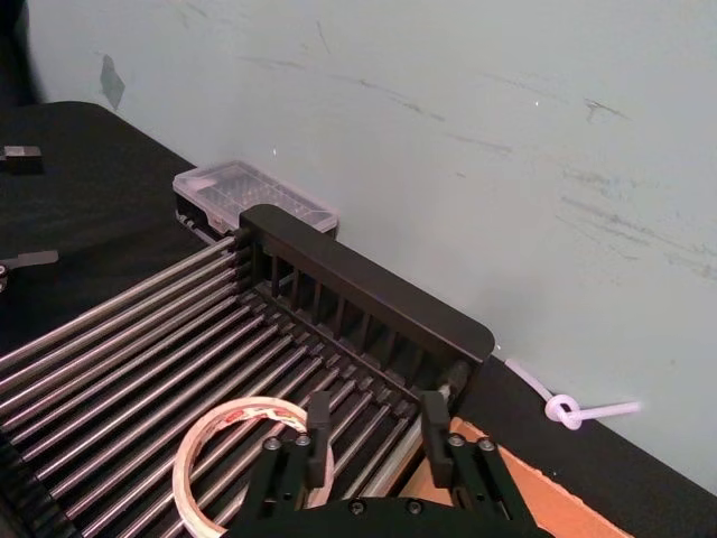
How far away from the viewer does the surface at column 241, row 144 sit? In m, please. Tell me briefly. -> That's 0.492 m.
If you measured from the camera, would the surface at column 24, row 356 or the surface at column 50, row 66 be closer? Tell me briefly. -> The surface at column 24, row 356 is nearer.
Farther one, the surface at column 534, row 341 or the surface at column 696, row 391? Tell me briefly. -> Probably the surface at column 534, row 341.
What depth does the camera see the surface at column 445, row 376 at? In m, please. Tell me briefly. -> Estimated at 0.265 m.
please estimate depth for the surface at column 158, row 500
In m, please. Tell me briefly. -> I'd estimate 0.251 m.
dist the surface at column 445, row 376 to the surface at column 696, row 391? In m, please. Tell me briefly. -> Estimated: 0.174 m.
